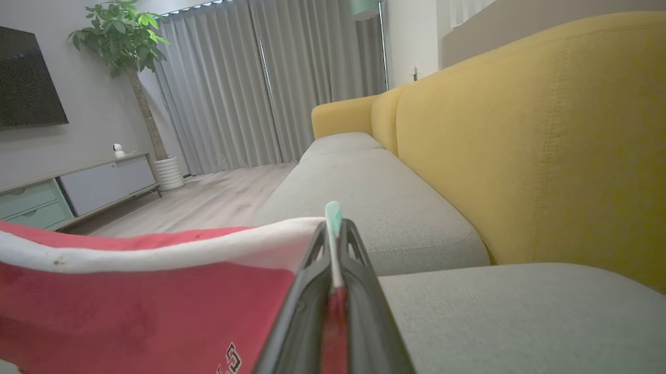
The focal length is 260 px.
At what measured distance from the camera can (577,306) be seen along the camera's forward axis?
253 mm

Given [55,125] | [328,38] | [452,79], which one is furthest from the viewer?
[328,38]

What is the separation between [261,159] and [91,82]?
6.443ft

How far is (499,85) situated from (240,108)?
361.7cm

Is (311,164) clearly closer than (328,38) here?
Yes

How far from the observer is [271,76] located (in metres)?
3.35

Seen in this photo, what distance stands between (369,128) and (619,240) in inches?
94.00

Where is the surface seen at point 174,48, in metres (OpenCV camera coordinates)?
(-2.075, -2.093, 3.264)

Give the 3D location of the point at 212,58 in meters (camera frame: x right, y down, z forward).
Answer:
(-1.579, -1.951, 3.299)

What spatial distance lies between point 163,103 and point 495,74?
4.17 m

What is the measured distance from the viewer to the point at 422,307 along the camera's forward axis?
0.920ft

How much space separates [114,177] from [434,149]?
2.66 metres

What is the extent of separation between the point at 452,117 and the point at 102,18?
11.318 ft

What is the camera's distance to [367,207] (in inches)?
24.11

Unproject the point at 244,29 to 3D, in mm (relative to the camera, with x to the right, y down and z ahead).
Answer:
(-1119, -2260, 3181)

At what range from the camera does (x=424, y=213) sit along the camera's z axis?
56.4 cm

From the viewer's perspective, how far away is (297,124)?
139.58 inches

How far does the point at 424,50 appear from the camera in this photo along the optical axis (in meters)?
1.71

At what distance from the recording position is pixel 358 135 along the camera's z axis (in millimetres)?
2215

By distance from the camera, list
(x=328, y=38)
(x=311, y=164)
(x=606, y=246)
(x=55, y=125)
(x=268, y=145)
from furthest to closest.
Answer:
(x=268, y=145), (x=328, y=38), (x=55, y=125), (x=311, y=164), (x=606, y=246)

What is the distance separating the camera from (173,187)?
3.06 metres

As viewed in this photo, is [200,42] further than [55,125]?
Yes

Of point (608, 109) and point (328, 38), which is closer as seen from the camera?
point (608, 109)
